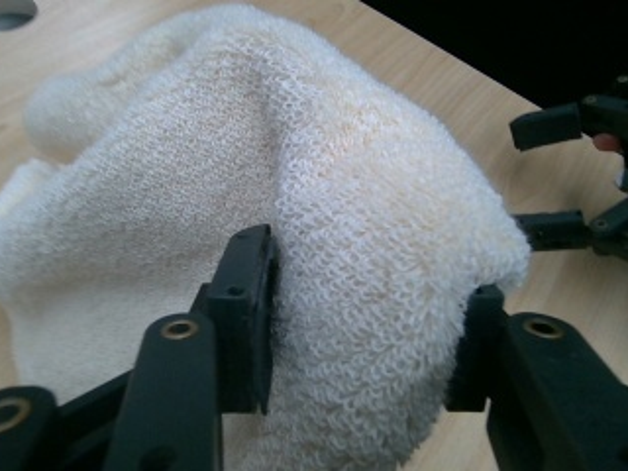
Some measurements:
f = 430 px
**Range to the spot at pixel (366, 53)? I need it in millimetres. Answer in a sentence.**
Seen from the camera, the spot at pixel (366, 53) lies at a depth of 359 millimetres.

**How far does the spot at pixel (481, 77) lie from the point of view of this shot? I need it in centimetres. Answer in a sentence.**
The z-distance from the camera to the spot at pixel (481, 77) is 37.3 centimetres.

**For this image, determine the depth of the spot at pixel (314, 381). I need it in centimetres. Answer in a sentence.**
The camera sees the spot at pixel (314, 381) at a depth of 7.7 centimetres.

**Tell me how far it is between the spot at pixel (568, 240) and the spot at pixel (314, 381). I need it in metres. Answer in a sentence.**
The direct distance between the spot at pixel (568, 240) and the spot at pixel (314, 381) works out to 0.202 metres.

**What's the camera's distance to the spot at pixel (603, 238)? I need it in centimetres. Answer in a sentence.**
The distance between the lens and the spot at pixel (603, 238) is 21.3 centimetres.

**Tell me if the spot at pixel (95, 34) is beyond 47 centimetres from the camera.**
nope

